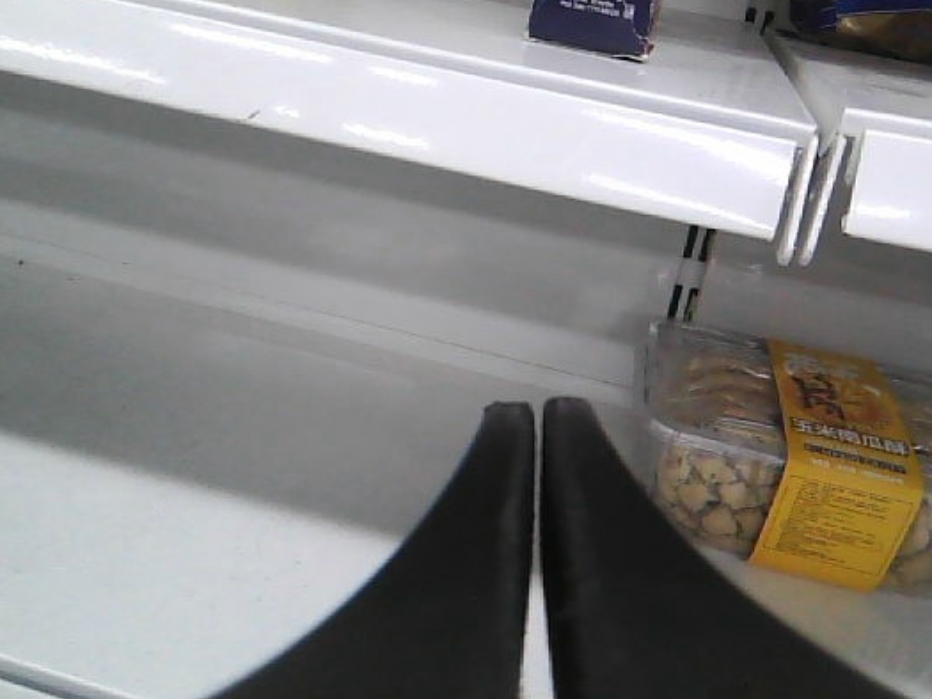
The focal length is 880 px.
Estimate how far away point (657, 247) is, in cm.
62.2
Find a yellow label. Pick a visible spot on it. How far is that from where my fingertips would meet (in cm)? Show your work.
Where the fingertips would meet: at (532, 466), depth ~ 12.0 cm
Yellow label: at (851, 488), depth ~ 47.2 cm
Ahead = object depth - fingertip depth = 47.2 - 12.0 = 35.2 cm
Right of the fingertips ~ 16.9 cm
Down from the fingertips ~ 9.9 cm
Distance = sqrt(ahead**2 + right**2 + down**2) = sqrt(35.2**2 + 16.9**2 + 9.9**2) = 40.3 cm
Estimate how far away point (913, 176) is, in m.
0.229
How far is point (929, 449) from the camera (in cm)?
51.0
